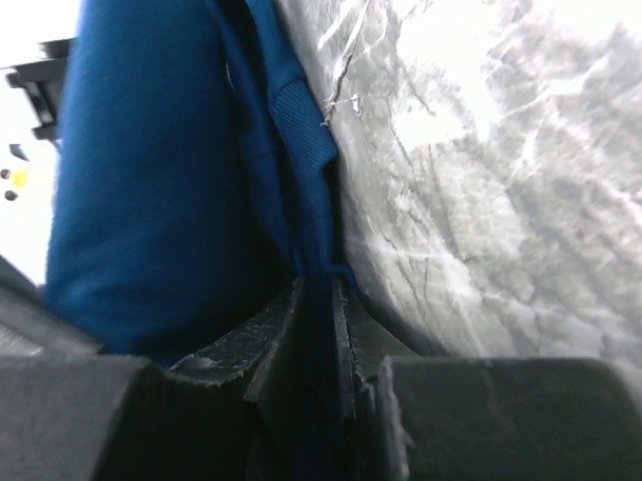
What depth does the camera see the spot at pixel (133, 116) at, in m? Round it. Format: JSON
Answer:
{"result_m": 0.11}
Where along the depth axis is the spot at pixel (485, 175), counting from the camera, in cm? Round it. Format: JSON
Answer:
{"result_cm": 6}
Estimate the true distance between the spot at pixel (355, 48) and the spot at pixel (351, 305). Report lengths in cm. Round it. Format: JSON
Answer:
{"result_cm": 6}
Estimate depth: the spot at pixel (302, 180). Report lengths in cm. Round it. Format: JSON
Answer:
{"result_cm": 13}
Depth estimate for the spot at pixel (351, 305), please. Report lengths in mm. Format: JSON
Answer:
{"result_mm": 113}
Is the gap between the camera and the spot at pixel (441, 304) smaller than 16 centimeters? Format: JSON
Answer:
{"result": true}
